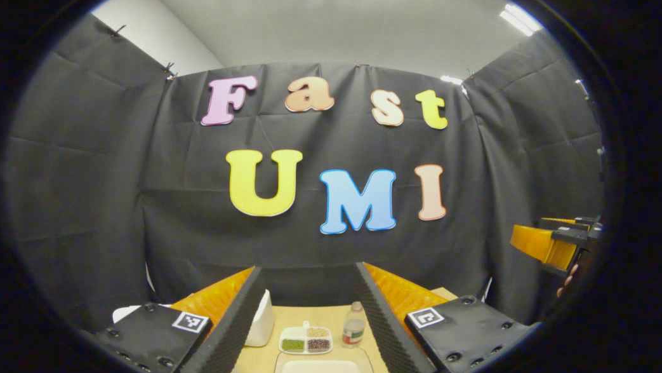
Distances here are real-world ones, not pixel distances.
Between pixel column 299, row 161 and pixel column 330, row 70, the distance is 0.647 m.
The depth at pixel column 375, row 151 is 0.959 m.
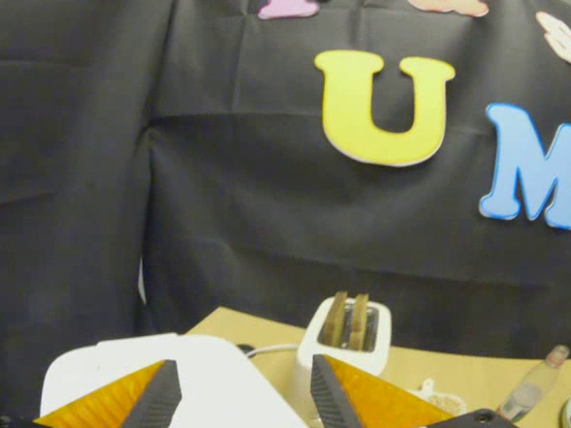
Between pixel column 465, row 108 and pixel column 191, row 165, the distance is 0.775 m.
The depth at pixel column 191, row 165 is 0.866 m.
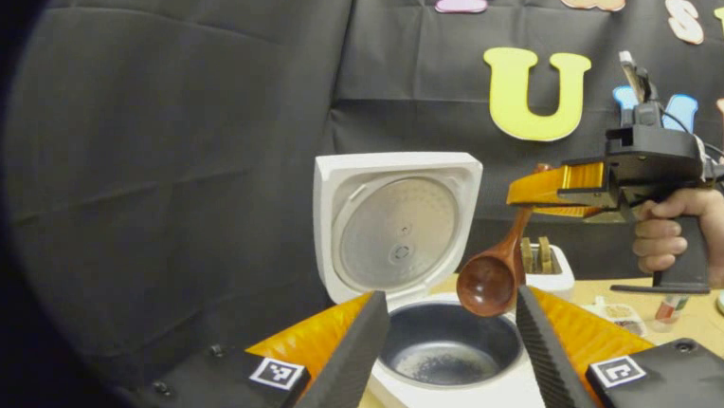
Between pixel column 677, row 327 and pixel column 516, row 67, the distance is 0.980 m.
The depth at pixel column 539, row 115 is 0.786 m.
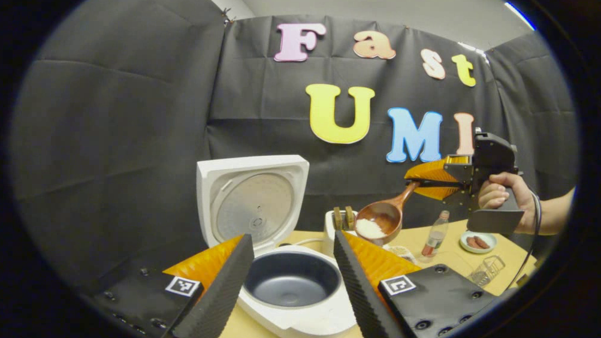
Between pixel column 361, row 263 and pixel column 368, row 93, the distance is 0.980 m.
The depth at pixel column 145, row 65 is 0.467 m.
